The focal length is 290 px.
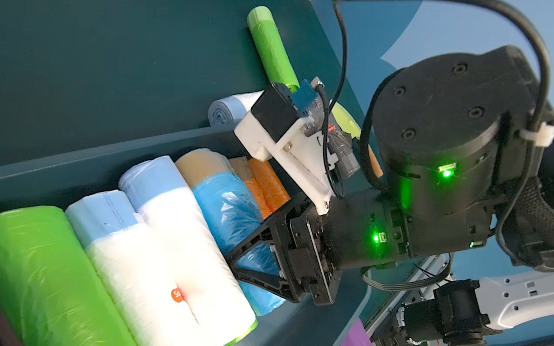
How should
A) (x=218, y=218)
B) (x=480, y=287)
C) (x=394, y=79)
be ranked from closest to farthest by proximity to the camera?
(x=394, y=79) → (x=218, y=218) → (x=480, y=287)

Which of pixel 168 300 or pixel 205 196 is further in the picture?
pixel 205 196

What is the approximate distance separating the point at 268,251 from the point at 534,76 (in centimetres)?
20.0

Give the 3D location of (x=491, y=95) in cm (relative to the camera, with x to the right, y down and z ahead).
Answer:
(10.2, -3.3, 14.2)

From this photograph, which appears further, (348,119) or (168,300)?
(348,119)

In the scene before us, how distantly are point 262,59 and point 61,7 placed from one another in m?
0.278

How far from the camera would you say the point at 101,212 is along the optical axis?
0.653ft

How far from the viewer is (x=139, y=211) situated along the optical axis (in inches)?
8.75

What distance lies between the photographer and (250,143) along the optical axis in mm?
213

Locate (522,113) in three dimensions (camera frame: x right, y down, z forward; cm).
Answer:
(11.2, -2.4, 13.3)

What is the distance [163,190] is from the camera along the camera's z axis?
0.230 meters

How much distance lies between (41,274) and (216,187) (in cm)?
13.0

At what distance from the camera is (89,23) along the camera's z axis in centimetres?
36.2

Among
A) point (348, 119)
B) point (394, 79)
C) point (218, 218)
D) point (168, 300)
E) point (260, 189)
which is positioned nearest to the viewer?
point (394, 79)

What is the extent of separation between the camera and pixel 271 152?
20.9 centimetres

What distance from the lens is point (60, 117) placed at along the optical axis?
295 mm

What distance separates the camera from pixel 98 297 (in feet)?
0.567

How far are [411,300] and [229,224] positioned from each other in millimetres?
437

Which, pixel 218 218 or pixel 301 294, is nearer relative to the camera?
pixel 301 294

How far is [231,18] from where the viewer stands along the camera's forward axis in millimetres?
542

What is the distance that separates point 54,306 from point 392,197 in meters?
0.204

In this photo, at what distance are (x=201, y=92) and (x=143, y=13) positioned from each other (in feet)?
0.357

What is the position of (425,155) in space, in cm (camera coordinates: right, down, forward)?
(7.2, -0.7, 14.0)
